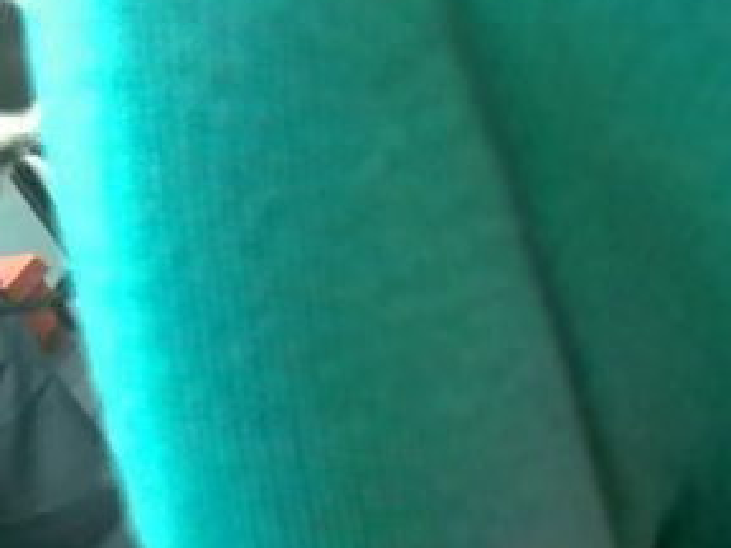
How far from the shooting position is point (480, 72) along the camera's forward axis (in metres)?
0.05

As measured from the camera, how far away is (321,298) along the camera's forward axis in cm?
5.2

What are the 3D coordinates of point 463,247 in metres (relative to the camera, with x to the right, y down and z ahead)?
(0.005, -0.001, 0.054)

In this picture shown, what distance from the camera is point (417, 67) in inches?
2.06

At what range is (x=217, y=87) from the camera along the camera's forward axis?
5.1 centimetres

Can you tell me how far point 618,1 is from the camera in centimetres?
5.5

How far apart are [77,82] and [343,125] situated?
1.4 centimetres

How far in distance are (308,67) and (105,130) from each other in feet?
0.04

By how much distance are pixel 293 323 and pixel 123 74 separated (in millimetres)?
15

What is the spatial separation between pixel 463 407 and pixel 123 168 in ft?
0.07

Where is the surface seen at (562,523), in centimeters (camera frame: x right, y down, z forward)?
(1.1, 1.4, 5.6)

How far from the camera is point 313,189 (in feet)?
0.17

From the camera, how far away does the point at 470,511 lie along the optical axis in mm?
53

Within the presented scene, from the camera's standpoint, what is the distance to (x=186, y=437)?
2.08 inches

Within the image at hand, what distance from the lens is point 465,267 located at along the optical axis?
5.4 cm

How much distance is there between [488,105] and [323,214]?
11 millimetres

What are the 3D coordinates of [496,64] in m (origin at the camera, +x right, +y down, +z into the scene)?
(0.007, -0.011, 0.055)
